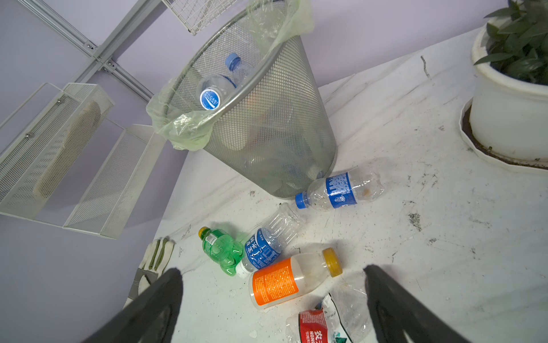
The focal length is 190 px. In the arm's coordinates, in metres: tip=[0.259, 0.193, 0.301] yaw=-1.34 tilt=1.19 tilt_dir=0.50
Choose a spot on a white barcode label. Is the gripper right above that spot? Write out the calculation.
White barcode label: pixel (212, 237)
Going straight down, the gripper lands at: (374, 304)
Gap right in the image ≈ -0.300 m
Gap up in the image ≈ 0.127 m
Image right, in the arm's axes = (cos(yaw), sin(yaw)) = (cos(-1.34), sin(-1.34)) = (0.229, -0.973)
Image up, in the arm's axes = (-sin(yaw), cos(yaw)) = (0.973, 0.229)
Move = gap right * image right + gap up * image up = -0.300 * (0.229, -0.973) + 0.127 * (0.973, 0.229) = (0.055, 0.321) m
Goal = tip + move = (0.259, 0.193) + (0.055, 0.321) = (0.314, 0.514) m
Distance to move = sqrt(0.055^2 + 0.321^2) = 0.326 m
Lined up (within 0.02 m)? 0.326 >= 0.02, so no
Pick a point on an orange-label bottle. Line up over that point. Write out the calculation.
Orange-label bottle: pixel (274, 285)
Going straight down, the gripper lands at: (374, 304)
Gap right in the image ≈ -0.135 m
Gap up in the image ≈ 0.027 m
Image right, in the arm's axes = (cos(yaw), sin(yaw)) = (cos(-1.34), sin(-1.34)) = (0.229, -0.973)
Image up, in the arm's axes = (-sin(yaw), cos(yaw)) = (0.973, 0.229)
Move = gap right * image right + gap up * image up = -0.135 * (0.229, -0.973) + 0.027 * (0.973, 0.229) = (-0.005, 0.138) m
Goal = tip + move = (0.259, 0.193) + (-0.005, 0.138) = (0.254, 0.331) m
Distance to move = sqrt((-0.005)^2 + 0.138^2) = 0.138 m
Lined up before the move (within 0.02 m)? 0.138 >= 0.02, so no
